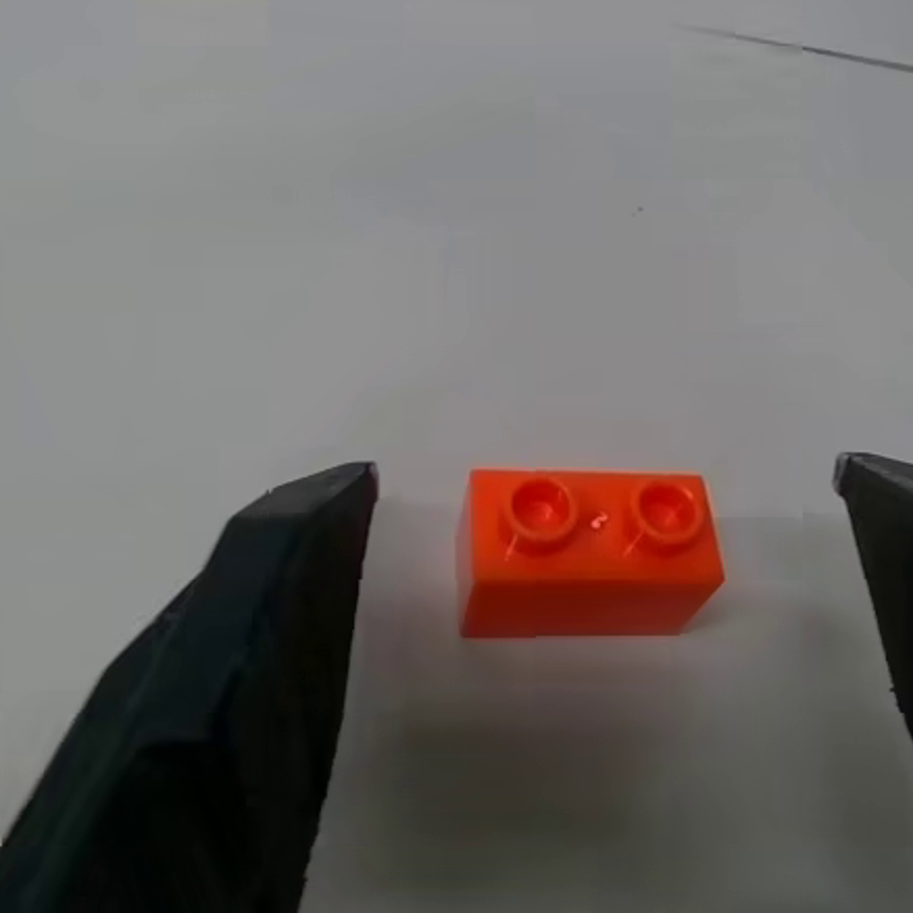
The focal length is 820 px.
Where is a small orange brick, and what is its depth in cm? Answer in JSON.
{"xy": [590, 574], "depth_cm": 10.5}
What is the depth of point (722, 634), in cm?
12.0
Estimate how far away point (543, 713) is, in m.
0.111
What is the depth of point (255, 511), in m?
0.078
